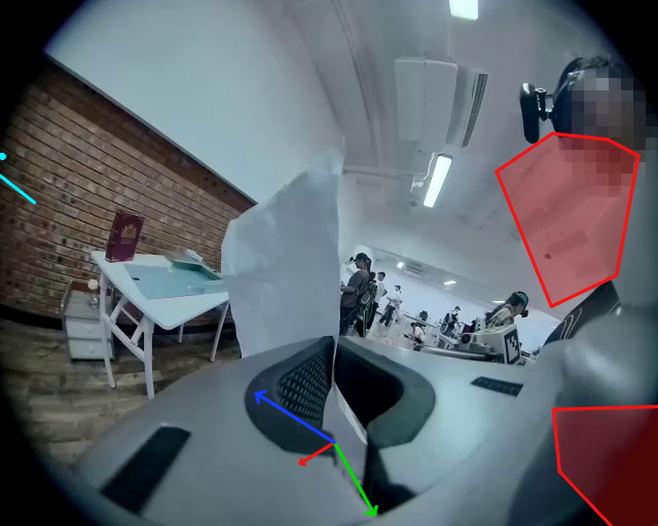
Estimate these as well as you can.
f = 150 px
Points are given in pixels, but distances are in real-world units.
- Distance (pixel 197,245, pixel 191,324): 76 centimeters
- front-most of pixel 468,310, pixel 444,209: Pixel 444,209
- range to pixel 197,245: 104 centimeters
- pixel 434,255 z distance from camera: 333 centimeters
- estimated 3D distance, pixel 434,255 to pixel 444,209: 111 centimeters
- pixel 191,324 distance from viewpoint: 112 centimeters
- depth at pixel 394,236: 369 centimeters
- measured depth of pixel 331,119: 165 centimeters
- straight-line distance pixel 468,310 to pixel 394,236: 389 centimeters
